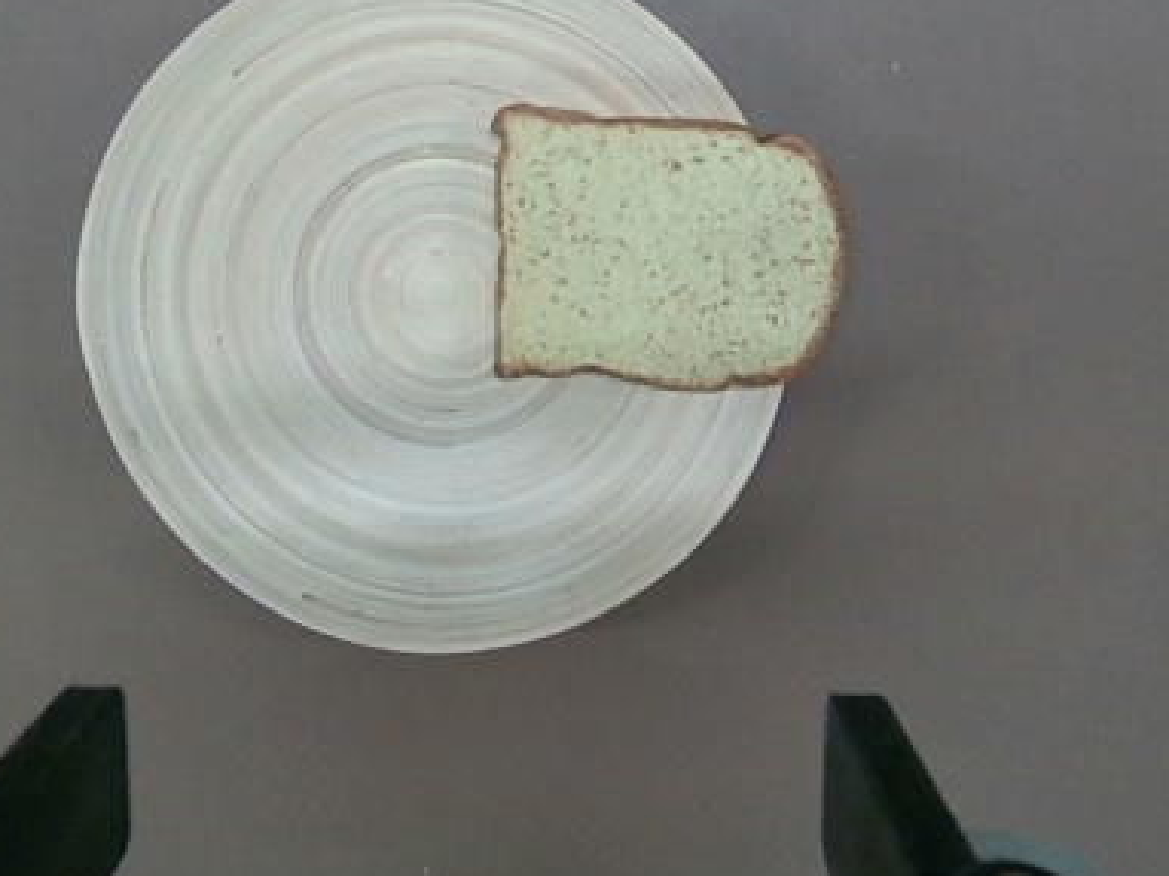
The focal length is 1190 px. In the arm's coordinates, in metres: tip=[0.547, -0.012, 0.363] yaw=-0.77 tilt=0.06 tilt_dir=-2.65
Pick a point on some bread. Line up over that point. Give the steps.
Bread: pixel (673, 248)
Going straight down, the gripper lands at: (546, 303)
Gap right in the image ≈ 0.051 m
Gap up in the image ≈ 0.023 m
Image right, in the arm's axes = (cos(yaw), sin(yaw)) = (cos(-0.77), sin(-0.77)) = (0.718, -0.696)
Image up, in the arm's axes = (-sin(yaw), cos(yaw)) = (0.696, 0.718)
Move = gap right * image right + gap up * image up = 0.051 * (0.718, -0.696) + 0.023 * (0.696, 0.718) = (0.053, -0.019) m
Target = tip + move = (0.547, -0.012) + (0.053, -0.019) = (0.600, -0.031) m
Distance to move = sqrt(0.053^2 + (-0.019)^2) = 0.056 m
Lined up already (within 0.02 m)? 0.056 >= 0.02, so no
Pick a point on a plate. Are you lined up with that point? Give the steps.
Plate: pixel (291, 239)
Going straight down, the gripper lands at: (546, 303)
Gap right in the image ≈ -0.111 m
Gap up in the image ≈ 0.026 m
Image right, in the arm's axes = (cos(yaw), sin(yaw)) = (cos(-0.77), sin(-0.77)) = (0.718, -0.696)
Image up, in the arm's axes = (-sin(yaw), cos(yaw)) = (0.696, 0.718)
Move = gap right * image right + gap up * image up = -0.111 * (0.718, -0.696) + 0.026 * (0.696, 0.718) = (-0.062, 0.096) m
Target = tip + move = (0.547, -0.012) + (-0.062, 0.096) = (0.485, 0.084) m
Distance to move = sqrt((-0.062)^2 + 0.096^2) = 0.114 m
Lined up (within 0.02 m)? 0.114 >= 0.02, so no
